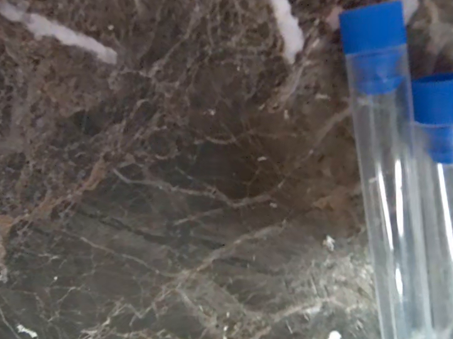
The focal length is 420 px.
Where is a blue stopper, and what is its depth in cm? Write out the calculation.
Location: (443, 94)
Endpoints: (444, 73), (450, 163)
Span in the image = sqrt((450 - 444)^2 + (163 - 73)^2) = 90 px
True span ≈ 2.3 cm
Distance = focal length * true span / span in the image = 420 * 2.3 / 90 = 10.7 cm
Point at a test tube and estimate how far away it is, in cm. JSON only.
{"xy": [372, 26], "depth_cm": 10.2}
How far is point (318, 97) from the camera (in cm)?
12.0
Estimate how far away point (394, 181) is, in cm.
12.1
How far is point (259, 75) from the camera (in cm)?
12.2
